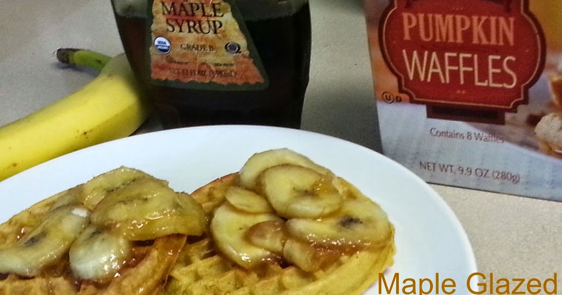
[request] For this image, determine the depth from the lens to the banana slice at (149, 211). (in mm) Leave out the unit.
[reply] 349
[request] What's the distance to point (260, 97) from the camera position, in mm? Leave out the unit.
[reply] 445
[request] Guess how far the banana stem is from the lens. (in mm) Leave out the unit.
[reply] 567
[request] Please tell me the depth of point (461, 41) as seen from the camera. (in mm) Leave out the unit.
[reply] 371
